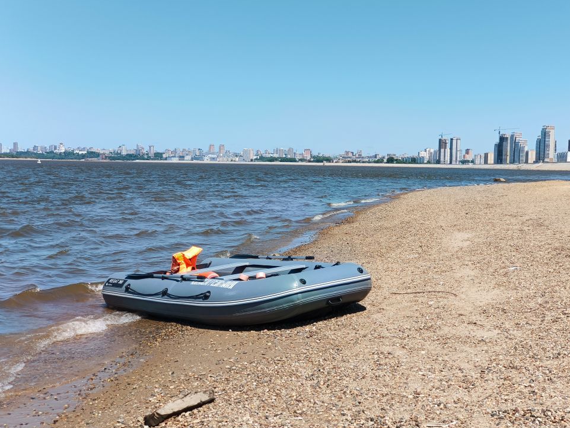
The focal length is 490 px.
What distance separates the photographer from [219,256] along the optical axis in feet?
38.8

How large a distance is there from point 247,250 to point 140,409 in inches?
334

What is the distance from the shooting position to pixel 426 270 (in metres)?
8.80

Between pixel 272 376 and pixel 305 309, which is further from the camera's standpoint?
pixel 305 309

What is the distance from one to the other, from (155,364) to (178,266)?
2916mm

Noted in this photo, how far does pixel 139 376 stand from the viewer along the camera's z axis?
516 centimetres

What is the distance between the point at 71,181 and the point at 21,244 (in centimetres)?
3254

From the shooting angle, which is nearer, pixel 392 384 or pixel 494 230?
pixel 392 384

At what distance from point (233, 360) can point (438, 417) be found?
96.5 inches

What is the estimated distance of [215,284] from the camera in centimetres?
690

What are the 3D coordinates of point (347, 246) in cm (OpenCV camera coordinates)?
(155, 80, 1222)

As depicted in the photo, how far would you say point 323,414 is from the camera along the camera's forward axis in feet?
12.7

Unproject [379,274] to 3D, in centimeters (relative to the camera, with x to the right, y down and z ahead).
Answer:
(171, 109, 887)

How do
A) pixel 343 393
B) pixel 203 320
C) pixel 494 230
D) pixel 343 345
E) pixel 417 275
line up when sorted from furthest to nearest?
pixel 494 230, pixel 417 275, pixel 203 320, pixel 343 345, pixel 343 393

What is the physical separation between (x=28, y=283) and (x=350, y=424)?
793cm

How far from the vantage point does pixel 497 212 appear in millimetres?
15830

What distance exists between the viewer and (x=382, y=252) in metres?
11.0

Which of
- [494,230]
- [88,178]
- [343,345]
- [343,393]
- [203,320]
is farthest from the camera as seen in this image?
[88,178]

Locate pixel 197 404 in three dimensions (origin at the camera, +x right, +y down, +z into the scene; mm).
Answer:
(-716, 1555, 4063)

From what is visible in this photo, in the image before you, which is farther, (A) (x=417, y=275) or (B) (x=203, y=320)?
(A) (x=417, y=275)

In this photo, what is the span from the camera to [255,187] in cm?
4023

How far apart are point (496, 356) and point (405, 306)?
81.8 inches

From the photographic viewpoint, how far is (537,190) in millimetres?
22891
